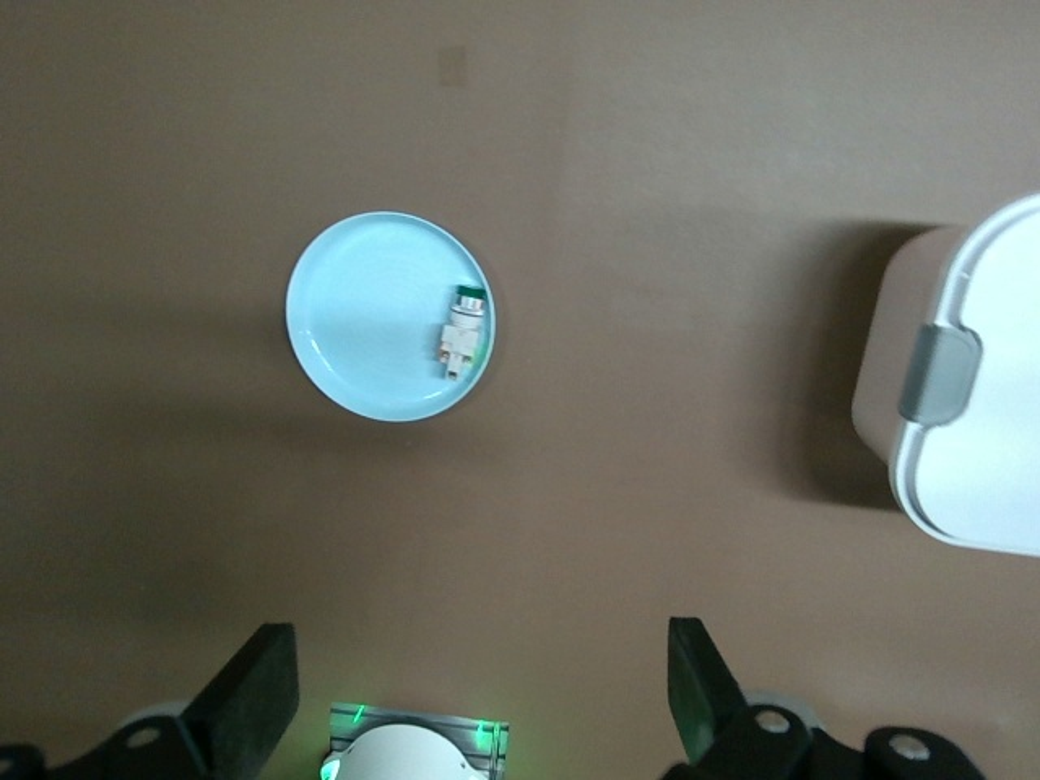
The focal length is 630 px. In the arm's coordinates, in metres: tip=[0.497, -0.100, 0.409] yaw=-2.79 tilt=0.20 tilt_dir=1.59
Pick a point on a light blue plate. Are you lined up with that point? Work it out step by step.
Light blue plate: pixel (374, 283)
Spot straight below the gripper: (543, 336)
Offset right in the picture: about -0.150 m
Offset up in the picture: about 0.051 m
Picture right, in the arm's axes = (cos(yaw), sin(yaw)) = (cos(-2.79), sin(-2.79)) = (-0.939, -0.344)
Picture up, in the arm's axes = (-sin(yaw), cos(yaw)) = (0.344, -0.939)
Move = offset right * picture right + offset up * picture up = -0.150 * (-0.939, -0.344) + 0.051 * (0.344, -0.939) = (0.158, 0.004) m
New position = tip + move = (0.497, -0.100) + (0.158, 0.004) = (0.655, -0.096) m
Distance to move = sqrt(0.158^2 + 0.004^2) = 0.158 m
Lined up (within 0.02 m)? 0.158 >= 0.02, so no
